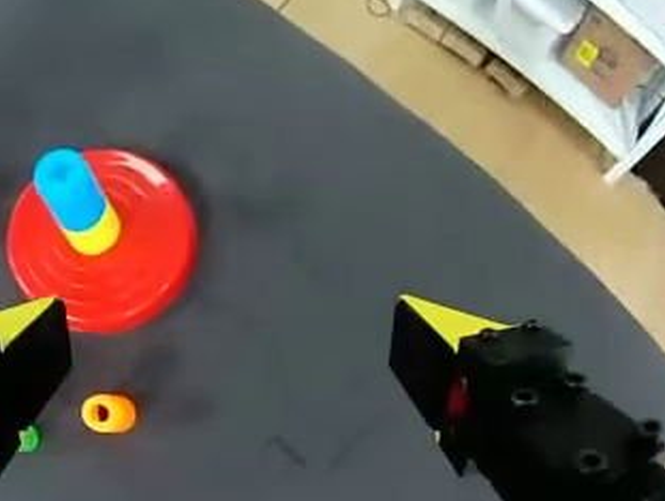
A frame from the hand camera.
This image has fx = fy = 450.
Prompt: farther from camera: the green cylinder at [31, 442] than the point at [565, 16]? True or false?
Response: false

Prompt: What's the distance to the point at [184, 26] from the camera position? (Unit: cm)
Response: I'd say 47.2 centimetres.

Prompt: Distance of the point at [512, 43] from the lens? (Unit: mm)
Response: It's roughly 1336 millimetres from the lens.

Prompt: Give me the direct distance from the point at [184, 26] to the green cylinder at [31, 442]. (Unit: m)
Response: Just about 0.479 metres.

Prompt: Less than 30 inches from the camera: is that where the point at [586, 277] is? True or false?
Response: true

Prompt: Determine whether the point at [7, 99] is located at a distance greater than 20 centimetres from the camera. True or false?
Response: true

